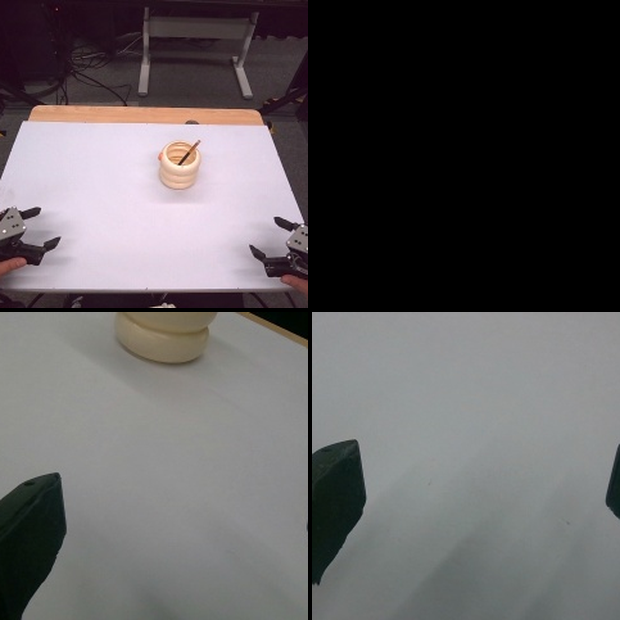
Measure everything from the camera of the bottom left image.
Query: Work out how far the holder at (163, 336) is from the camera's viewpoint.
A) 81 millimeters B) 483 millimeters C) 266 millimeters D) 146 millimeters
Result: C
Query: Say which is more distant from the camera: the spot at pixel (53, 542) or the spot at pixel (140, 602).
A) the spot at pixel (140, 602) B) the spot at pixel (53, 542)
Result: A
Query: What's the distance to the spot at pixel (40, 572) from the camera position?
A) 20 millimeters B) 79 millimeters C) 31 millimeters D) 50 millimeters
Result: B
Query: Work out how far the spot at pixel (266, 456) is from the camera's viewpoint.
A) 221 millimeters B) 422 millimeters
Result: A
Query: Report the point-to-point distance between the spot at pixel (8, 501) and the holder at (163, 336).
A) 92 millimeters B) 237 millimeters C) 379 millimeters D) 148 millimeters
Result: B
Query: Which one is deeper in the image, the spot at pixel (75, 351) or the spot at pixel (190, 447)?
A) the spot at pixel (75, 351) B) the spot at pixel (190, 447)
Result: A
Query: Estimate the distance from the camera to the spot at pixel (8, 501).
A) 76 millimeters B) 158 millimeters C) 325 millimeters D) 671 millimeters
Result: A
